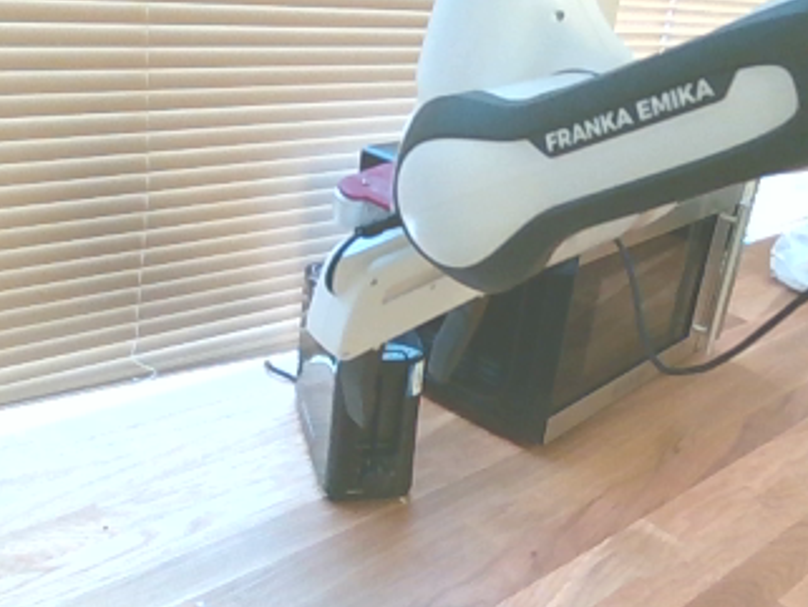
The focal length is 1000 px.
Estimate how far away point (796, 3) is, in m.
0.383
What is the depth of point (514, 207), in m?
0.463
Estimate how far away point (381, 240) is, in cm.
61.5
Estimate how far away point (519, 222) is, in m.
0.465
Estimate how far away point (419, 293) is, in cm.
66.0
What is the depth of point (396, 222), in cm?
61.4
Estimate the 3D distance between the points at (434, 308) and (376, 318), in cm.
6.0
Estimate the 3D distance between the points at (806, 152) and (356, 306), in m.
0.311
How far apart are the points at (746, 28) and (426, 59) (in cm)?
24.1
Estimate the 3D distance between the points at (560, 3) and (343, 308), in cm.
22.1
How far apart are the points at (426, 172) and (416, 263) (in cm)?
15.7
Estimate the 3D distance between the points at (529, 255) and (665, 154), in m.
0.088
